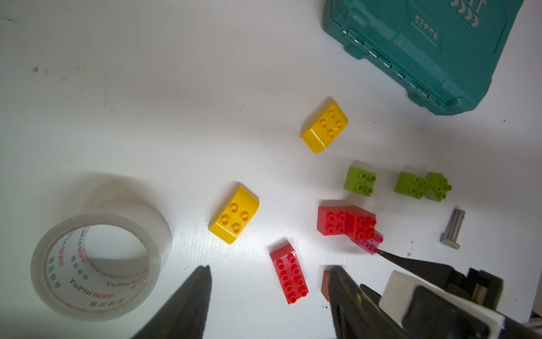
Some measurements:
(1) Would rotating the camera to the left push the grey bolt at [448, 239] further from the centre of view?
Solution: yes
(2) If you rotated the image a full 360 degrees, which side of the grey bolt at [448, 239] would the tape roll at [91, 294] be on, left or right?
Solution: left
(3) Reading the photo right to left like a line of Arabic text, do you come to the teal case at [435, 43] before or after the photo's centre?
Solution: before
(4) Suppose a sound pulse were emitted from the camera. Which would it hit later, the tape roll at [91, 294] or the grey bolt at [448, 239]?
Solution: the grey bolt
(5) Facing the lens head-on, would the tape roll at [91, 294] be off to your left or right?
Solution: right
